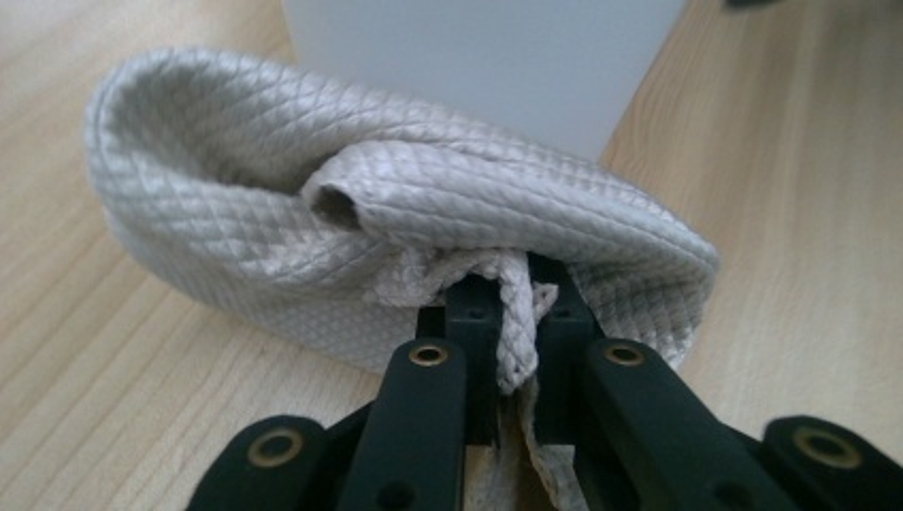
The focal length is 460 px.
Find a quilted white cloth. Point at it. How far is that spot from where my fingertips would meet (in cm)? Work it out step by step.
Where the fingertips would meet: at (493, 282), depth ≈ 11.2 cm
Quilted white cloth: at (280, 218), depth ≈ 9.1 cm
Ahead = object depth - fingertip depth = 9.1 - 11.2 = -2.1 cm
Right of the fingertips ≈ -4.4 cm
Down from the fingertips ≈ -1.4 cm
Straight-line distance = sqrt(ahead^2 + right^2 + down^2) = sqrt((-2.1)^2 + (-4.4)^2 + (-1.4)^2) = 5.1 cm
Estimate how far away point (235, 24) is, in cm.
18.6
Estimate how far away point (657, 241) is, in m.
0.089
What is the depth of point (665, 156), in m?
0.176
